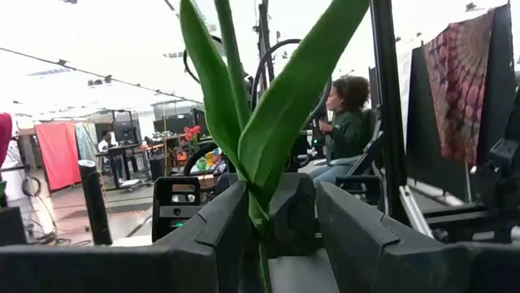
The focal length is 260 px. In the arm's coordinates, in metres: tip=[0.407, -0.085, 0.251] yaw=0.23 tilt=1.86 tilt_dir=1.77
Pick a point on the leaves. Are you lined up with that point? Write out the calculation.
Leaves: pixel (262, 122)
Going straight down, the gripper lands at: (285, 194)
Error right in the image ≈ -0.006 m
Error up in the image ≈ -0.007 m (measured parallel to the ground, though from here the point appears above the landing spot)
Image right, in the arm's axes = (cos(yaw), sin(yaw)) = (cos(0.23), sin(0.23)) = (0.974, 0.228)
Image up, in the arm's axes = (-sin(yaw), cos(yaw)) = (-0.228, 0.974)
Move = error right * image right + error up * image up = -0.006 * (0.974, 0.228) + (-0.007) * (-0.228, 0.974) = (-0.004, -0.008) m
Target = tip + move = (0.407, -0.085) + (-0.004, -0.008) = (0.403, -0.093) m
Distance to move = sqrt((-0.004)^2 + (-0.008)^2) = 0.009 m
Lined up (within 0.02 m)? 0.009 < 0.02, so yes
